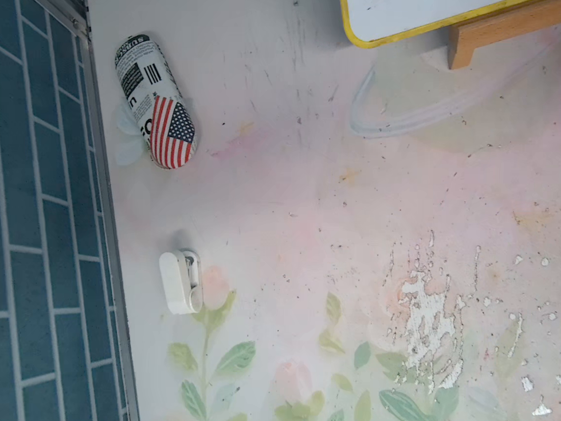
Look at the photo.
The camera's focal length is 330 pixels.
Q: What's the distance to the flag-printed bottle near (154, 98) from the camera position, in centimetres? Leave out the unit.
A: 36.9
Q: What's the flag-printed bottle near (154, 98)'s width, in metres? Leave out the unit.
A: 0.062
